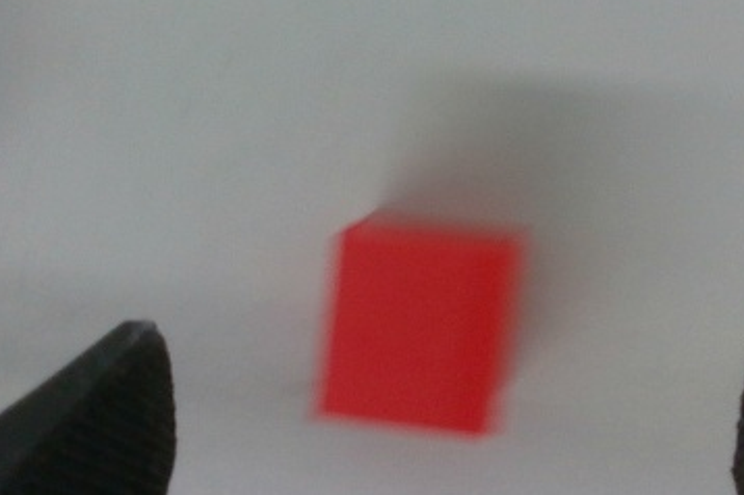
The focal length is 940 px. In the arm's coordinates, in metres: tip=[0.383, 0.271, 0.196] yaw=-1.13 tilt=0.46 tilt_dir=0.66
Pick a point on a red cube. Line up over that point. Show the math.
Red cube: at (429, 275)
Spot straight below the gripper: (482, 321)
Offset right in the picture ≈ -0.013 m
Offset up in the picture ≈ 0.012 m
Picture right, in the arm's axes = (cos(yaw), sin(yaw)) = (cos(-1.13), sin(-1.13)) = (0.427, -0.904)
Picture up, in the arm's axes = (-sin(yaw), cos(yaw)) = (0.904, 0.427)
Move = offset right · picture right + offset up · picture up = -0.013 · (0.427, -0.904) + 0.012 · (0.904, 0.427) = (0.005, 0.017) m
Goal = tip + move = (0.383, 0.271) + (0.005, 0.017) = (0.388, 0.288) m
Distance to move = √(0.005² + 0.017²) = 0.018 m
Lined up before the move (within 0.02 m)? 0.018 < 0.02, so yes
